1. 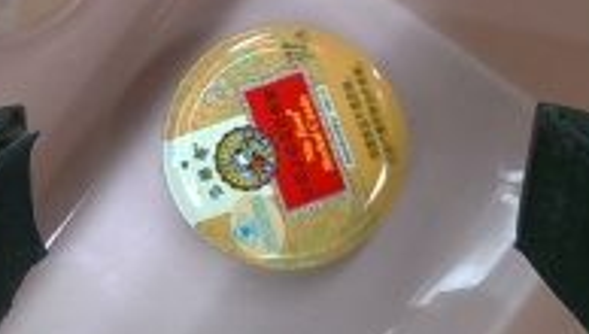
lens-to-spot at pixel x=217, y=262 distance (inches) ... 8
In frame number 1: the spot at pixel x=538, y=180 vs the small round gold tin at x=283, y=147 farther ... small round gold tin at x=283, y=147
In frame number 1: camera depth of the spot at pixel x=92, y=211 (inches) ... 8
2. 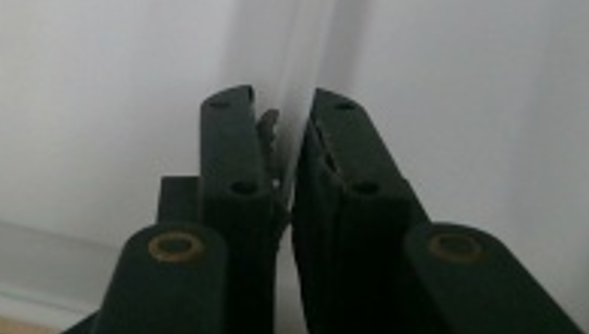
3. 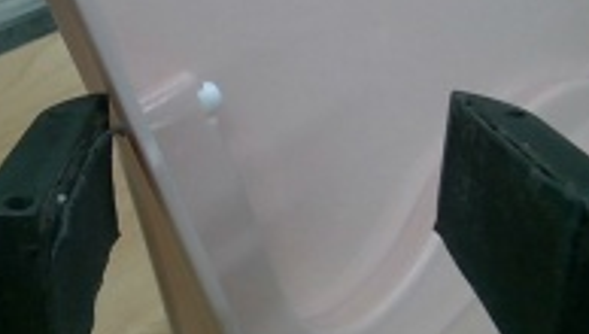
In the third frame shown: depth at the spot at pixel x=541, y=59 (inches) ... 8
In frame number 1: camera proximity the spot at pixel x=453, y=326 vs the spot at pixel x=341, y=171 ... spot at pixel x=341, y=171
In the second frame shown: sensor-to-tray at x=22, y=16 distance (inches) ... 7
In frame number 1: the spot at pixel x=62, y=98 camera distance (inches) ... 7
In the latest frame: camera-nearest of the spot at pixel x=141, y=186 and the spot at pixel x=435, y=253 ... spot at pixel x=141, y=186
